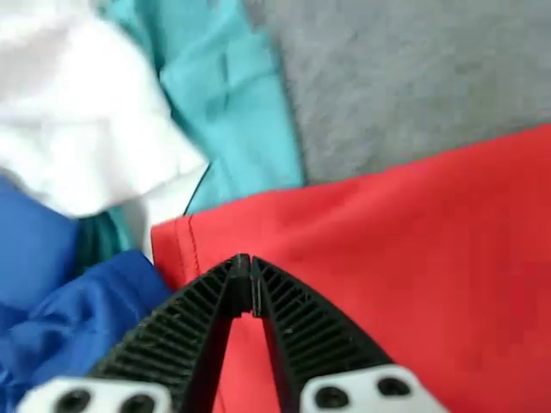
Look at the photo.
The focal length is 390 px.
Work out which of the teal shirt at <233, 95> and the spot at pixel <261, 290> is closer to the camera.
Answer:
The spot at pixel <261, 290>.
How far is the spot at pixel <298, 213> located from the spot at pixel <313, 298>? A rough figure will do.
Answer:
2 inches.
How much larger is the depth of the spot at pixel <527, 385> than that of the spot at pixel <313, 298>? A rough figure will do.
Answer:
2 inches.
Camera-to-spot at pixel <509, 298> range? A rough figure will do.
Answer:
6 inches.
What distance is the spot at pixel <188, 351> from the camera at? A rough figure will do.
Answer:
3 inches.
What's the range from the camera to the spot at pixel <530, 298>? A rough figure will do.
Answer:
6 inches.
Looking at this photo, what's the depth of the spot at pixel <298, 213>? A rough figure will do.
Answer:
6 inches.
